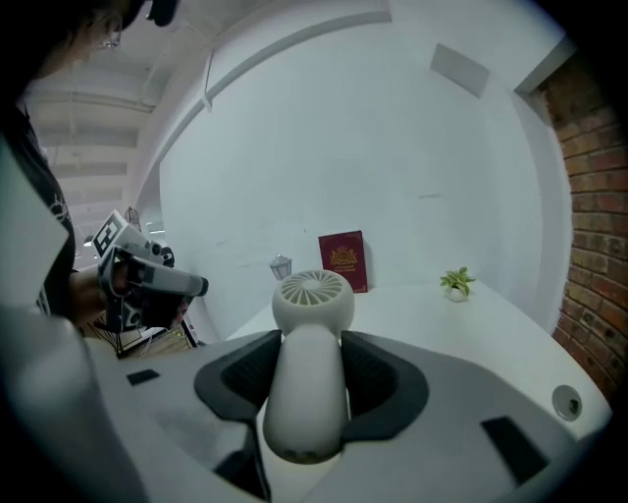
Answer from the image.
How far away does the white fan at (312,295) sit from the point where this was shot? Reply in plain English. About 0.116 meters from the camera.
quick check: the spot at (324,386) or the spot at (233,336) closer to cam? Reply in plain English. Looks like the spot at (324,386).
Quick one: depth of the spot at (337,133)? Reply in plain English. That's 0.465 meters.
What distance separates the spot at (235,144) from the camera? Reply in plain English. Maybe 0.627 meters.
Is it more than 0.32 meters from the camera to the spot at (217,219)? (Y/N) Y
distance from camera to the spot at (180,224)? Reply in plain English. Its depth is about 0.966 meters.
